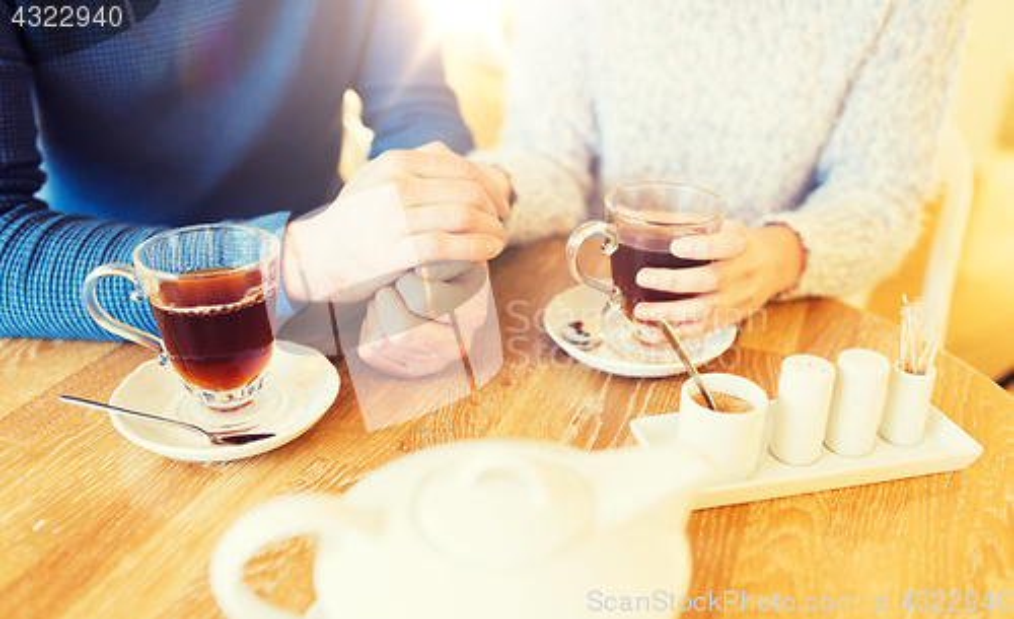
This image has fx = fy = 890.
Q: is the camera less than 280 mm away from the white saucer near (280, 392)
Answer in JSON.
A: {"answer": false}
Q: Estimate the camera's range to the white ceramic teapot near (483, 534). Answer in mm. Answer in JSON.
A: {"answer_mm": 377}
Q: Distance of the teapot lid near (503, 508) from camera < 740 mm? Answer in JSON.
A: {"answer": true}
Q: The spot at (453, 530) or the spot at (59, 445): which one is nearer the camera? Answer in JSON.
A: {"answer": "spot at (453, 530)"}
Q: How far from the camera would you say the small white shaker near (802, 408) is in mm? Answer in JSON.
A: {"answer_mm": 552}
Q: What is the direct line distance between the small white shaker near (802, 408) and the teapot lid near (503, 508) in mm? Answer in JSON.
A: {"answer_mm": 253}
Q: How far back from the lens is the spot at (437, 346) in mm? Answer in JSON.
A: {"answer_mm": 671}
